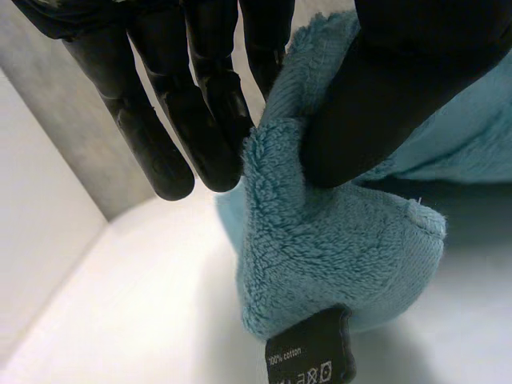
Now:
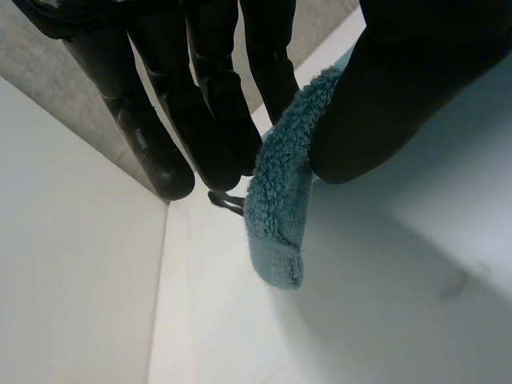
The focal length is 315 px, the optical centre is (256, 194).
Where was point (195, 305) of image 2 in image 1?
[54, 359]
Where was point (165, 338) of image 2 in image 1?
out of view
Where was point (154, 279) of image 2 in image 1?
[43, 305]
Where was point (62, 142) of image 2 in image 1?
[17, 127]
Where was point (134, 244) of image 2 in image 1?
[41, 258]
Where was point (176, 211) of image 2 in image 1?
[110, 234]
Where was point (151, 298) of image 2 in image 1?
[25, 327]
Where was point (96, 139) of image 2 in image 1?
[60, 134]
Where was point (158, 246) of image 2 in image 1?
[70, 266]
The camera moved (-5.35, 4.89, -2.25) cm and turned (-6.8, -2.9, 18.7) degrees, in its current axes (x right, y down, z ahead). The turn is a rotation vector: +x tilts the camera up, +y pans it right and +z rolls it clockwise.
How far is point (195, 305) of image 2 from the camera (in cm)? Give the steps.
Same point in image 1: (54, 359)
Lens distortion: small
Without the rotation = (54, 359) rotated by (6.8, 2.9, -18.7) degrees = (139, 359)
Shift in x = 139 − 195 = -56 px
Pixels from centre = 139 − 256 = -117 px
Depth = (focal length × move right − pixels from centre × move ahead) / shift = (315 × (-5.35) − (-117) × (-2.25)) / (-56) = (-1685.25 − 263.25) / (-56) = -1948.5 / (-56) = 34.8 cm
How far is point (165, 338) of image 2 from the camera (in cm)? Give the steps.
Same point in image 1: out of view, so can't triangulate
Depth by eye ≈ 34.2 cm
